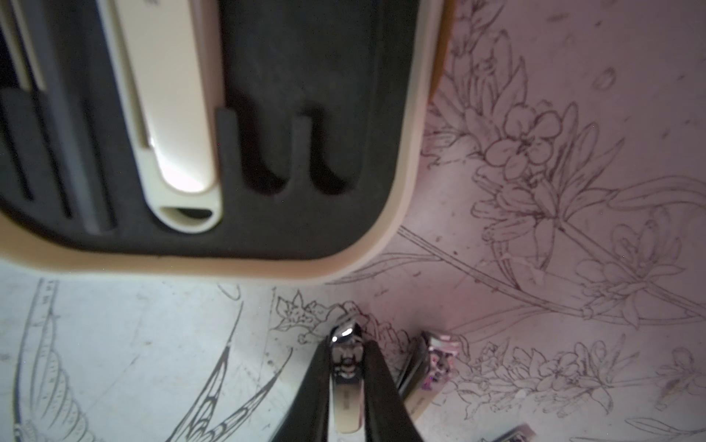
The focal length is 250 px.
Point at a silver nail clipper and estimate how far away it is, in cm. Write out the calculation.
Location: (427, 372)
Edges: (404, 368), (446, 382)
Size in the image = sqrt((446 - 404)**2 + (382 - 368)**2) = 44 px
True size ~ 1.7 cm
Distance = focal length * true size / size in the image = 250 * 1.7 / 44 = 9.7 cm
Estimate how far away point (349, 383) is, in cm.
8.5
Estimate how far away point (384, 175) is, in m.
0.06
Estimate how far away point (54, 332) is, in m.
0.08
